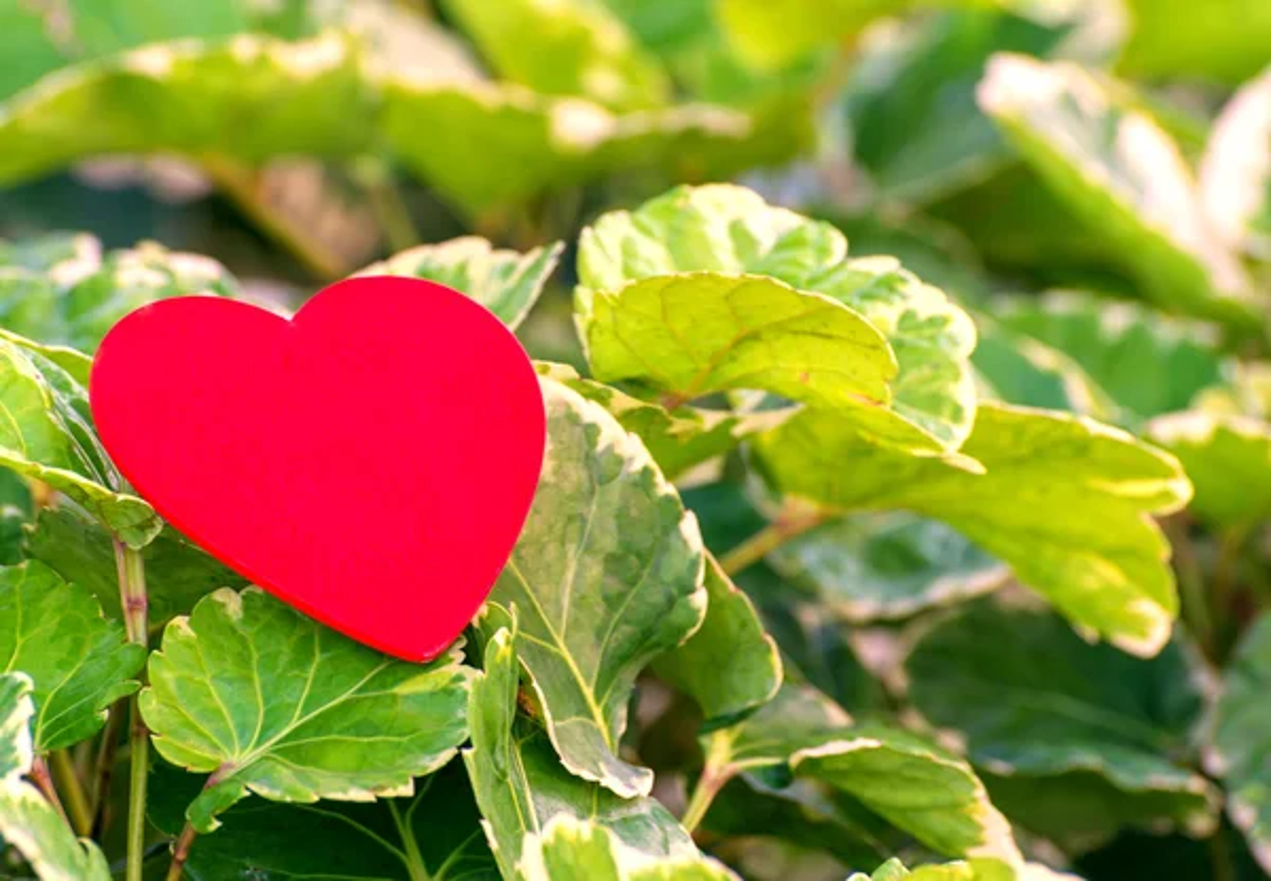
<question>Looking at this photo, what's the depth of the red heart located at x=333, y=447?
A: 31.4 centimetres
B: 88.8 centimetres
C: 52.8 centimetres</question>
<answer>A: 31.4 centimetres</answer>
<question>Which has the lower depth value, the plant stem located at x=106, y=771 or the green stem located at x=767, y=541?
A: the green stem
B: the plant stem</question>
<answer>B: the plant stem</answer>
<question>How far back from the lens is the spot at pixel x=1053, y=517?
A: 8.2 centimetres
B: 83.4 centimetres
C: 38.5 centimetres
D: 17.7 centimetres</question>
<answer>C: 38.5 centimetres</answer>
<question>Pick the nearer of the green leaf located at x=1019, y=505 and the spot at pixel x=123, y=134.
A: the spot at pixel x=123, y=134
B: the green leaf located at x=1019, y=505</question>
<answer>B: the green leaf located at x=1019, y=505</answer>
<question>Guess how far the spot at pixel x=583, y=445 is from the lens.
A: 15.4 centimetres
B: 33.0 centimetres
C: 7.2 centimetres</question>
<answer>B: 33.0 centimetres</answer>
